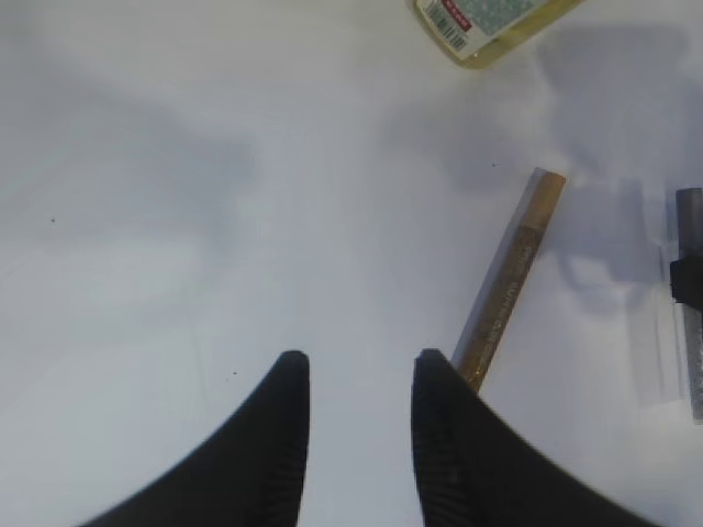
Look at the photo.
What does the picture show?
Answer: Two black gripper fingers are over a white surface with a brown stick, part of a yellowish bottle and a dark, slim object at the right edge.
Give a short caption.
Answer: Gripper above a white tabletop
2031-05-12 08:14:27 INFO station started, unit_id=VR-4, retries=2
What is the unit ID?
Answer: VR-4
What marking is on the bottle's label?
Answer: The label has a barcode next to a red patch.
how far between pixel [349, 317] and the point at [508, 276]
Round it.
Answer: 9 cm.
